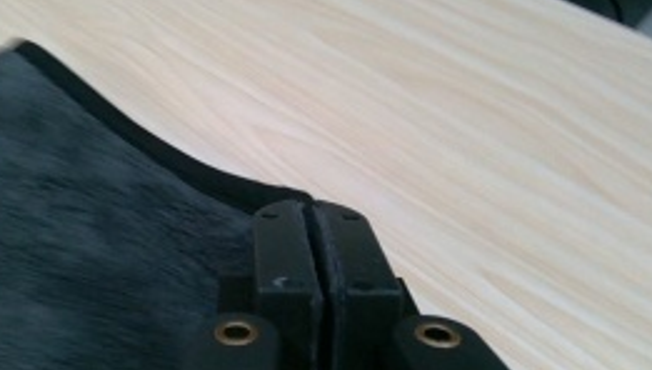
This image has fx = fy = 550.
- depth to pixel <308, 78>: 9.5 in
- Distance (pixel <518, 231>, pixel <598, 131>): 2.8 in
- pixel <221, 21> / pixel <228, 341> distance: 8.5 in
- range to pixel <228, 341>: 2.7 in
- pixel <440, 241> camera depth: 7.7 in
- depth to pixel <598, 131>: 9.6 in
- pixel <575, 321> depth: 7.3 in
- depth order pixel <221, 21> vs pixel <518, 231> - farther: Pixel <221, 21>
